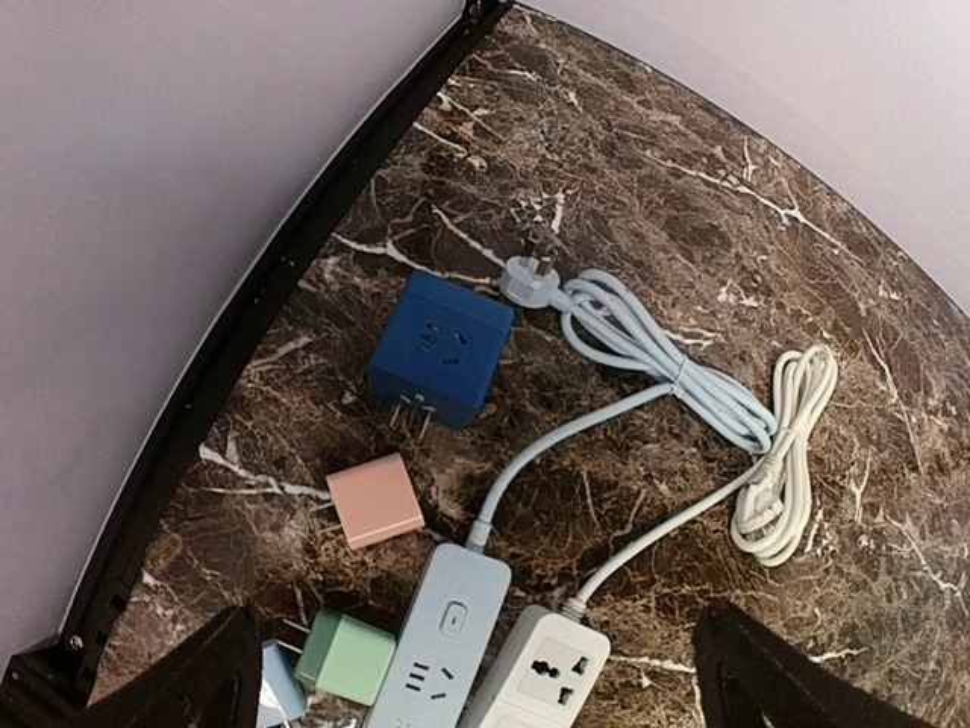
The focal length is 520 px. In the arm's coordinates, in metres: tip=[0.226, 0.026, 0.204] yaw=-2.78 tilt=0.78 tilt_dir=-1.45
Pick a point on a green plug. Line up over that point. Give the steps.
Green plug: at (344, 660)
Where the gripper would land: (402, 574)
Error right in the picture ≈ -0.032 m
Error up in the picture ≈ -0.046 m
Picture right, in the arm's axes = (cos(yaw), sin(yaw)) = (cos(-2.78), sin(-2.78)) = (-0.935, -0.354)
Picture up, in the arm's axes = (-sin(yaw), cos(yaw)) = (0.354, -0.935)
Move = error right × picture right + error up × picture up = -0.032 × (-0.935, -0.354) + (-0.046) × (0.354, -0.935) = (0.014, 0.054) m
Target = tip + move = (0.226, 0.026) + (0.014, 0.054) = (0.240, 0.080) m
Distance to move = √(0.014² + 0.054²) = 0.056 m
Lined up before the move (within 0.02 m)? 0.056 ≥ 0.02, so no
